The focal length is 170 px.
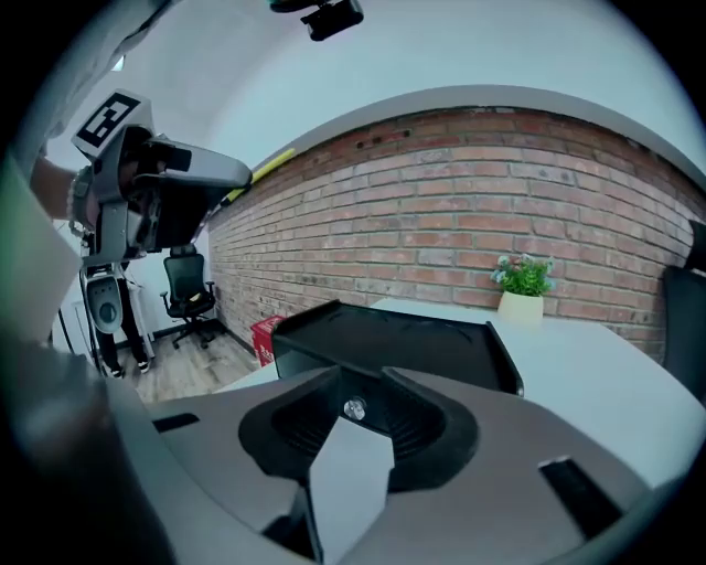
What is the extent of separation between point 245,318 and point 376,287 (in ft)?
4.697

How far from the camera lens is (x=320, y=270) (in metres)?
0.796

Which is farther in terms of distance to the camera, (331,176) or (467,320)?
(331,176)

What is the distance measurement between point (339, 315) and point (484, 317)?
429 millimetres

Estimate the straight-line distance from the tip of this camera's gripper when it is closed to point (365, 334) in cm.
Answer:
8.8

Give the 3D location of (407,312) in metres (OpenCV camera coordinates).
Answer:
(0.159, 0.093, 0.485)

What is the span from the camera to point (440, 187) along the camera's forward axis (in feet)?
1.534

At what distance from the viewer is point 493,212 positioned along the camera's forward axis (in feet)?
1.303

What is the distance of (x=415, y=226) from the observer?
1.749ft

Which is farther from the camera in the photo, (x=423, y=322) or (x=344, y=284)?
(x=344, y=284)

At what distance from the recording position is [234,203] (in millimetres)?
1297

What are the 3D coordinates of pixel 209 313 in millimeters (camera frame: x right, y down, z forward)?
(-2235, 488, 2055)

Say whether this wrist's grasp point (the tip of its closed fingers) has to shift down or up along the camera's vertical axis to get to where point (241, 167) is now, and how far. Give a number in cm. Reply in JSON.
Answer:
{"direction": "up", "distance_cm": 15.7}

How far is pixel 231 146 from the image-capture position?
97.9 centimetres

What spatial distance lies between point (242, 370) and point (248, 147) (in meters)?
1.811

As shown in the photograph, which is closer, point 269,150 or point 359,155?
point 359,155

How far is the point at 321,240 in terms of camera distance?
2.508 ft

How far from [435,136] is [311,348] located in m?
0.720

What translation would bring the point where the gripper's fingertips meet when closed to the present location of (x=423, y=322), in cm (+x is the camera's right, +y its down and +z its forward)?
(9.9, 0.2, 10.6)

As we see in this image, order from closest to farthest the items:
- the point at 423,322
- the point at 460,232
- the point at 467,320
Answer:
the point at 423,322, the point at 467,320, the point at 460,232

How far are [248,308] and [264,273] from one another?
19.61 inches

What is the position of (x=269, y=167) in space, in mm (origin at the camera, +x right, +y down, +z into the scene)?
(-89, -121, 144)

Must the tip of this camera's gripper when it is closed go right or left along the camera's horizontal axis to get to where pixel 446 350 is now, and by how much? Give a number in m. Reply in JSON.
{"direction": "right", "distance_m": 0.102}

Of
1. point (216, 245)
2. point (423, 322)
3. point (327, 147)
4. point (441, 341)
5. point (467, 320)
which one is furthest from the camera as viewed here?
point (216, 245)

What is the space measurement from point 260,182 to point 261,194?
0.105 metres

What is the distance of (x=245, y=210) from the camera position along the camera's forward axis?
1172 mm

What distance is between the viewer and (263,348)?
904mm
